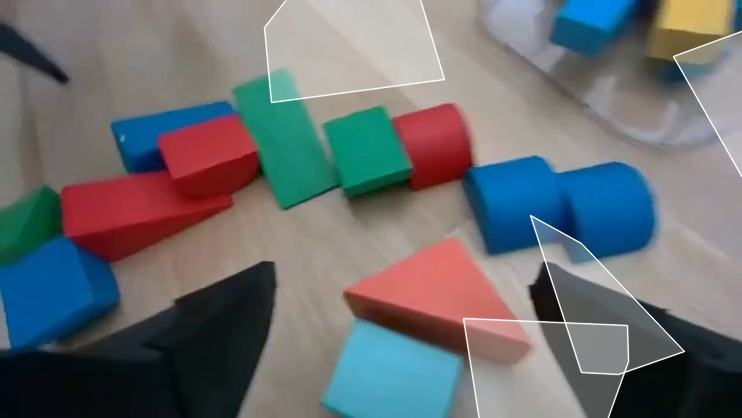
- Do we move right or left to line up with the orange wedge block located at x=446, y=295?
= right
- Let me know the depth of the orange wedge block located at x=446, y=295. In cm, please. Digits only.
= 11.7
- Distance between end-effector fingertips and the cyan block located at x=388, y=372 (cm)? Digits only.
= 3.4
